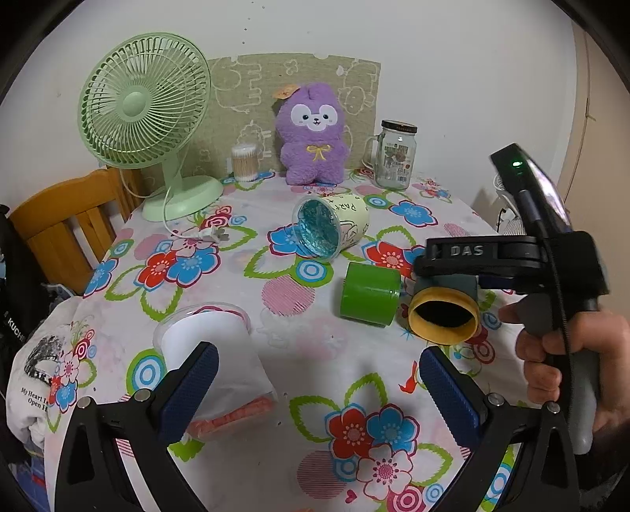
Distance of the spot at <263, 169> from the lens in centimetres? Roughly is fine. Reply in plain English.
Close to 52 cm.

how far away is the spot at <259, 460> from the spot at <116, 306>
Report lengths in centimetres. Roughly is fine. Reply in plain English.
Roughly 24 cm in a straight line.

Based on this photo, what's the distance between the spot at <438, 372> and the spot at <263, 169> in centimetres? Roughly is fine. Reply in plain English.
Close to 55 cm.

distance from camera to the spot at <259, 460> in centimetres? Roughly is fine. Reply in plain English.
The camera is 13 cm from the spot at <259, 460>.

Work out how far the spot at <242, 349> is from the camera's viewpoint. Report lengths in centimetres. Roughly is fine. Reply in plain English.
Roughly 14 cm from the viewpoint.

Looking at this photo, is the spot at <175, 397> farther from the camera than the spot at <116, 306>?
no

Which has the lower depth value, the spot at <438, 372> or the spot at <222, 230>? Reply in plain English.
The spot at <438, 372> is closer to the camera.

